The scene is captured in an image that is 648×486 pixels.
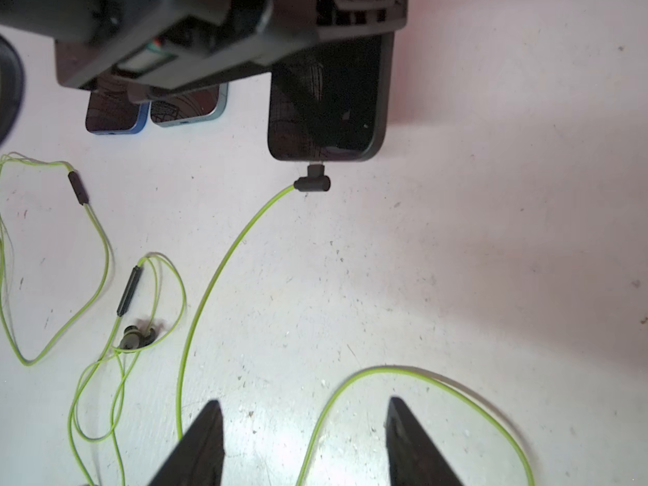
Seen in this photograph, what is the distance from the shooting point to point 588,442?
159 mm

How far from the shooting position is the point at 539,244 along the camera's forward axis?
173 millimetres

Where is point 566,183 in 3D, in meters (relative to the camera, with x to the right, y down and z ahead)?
(0.116, -0.027, 0.172)

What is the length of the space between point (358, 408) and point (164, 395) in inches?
5.46

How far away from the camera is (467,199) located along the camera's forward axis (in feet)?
0.612

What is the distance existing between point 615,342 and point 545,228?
2.05 inches

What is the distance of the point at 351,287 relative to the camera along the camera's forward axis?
0.668 ft

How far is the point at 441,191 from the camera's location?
7.55 inches

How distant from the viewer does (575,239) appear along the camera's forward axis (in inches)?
6.61

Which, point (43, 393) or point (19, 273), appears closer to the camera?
point (43, 393)

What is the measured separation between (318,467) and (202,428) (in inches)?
5.53

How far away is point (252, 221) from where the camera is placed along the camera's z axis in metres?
0.233

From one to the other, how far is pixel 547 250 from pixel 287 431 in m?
0.166

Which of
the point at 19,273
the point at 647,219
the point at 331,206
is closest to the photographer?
the point at 647,219

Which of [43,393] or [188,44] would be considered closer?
[188,44]

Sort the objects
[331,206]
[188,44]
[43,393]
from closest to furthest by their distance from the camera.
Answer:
[188,44], [331,206], [43,393]

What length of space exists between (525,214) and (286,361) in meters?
0.150

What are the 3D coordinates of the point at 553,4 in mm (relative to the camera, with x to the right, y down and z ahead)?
(120, -117, 182)

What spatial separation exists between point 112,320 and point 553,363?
0.949 ft

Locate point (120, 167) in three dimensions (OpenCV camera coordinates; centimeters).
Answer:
(-17.6, -6.1, 28.8)

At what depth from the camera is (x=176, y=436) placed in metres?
0.235

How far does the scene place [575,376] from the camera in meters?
0.163

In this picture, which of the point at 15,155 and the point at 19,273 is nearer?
the point at 19,273
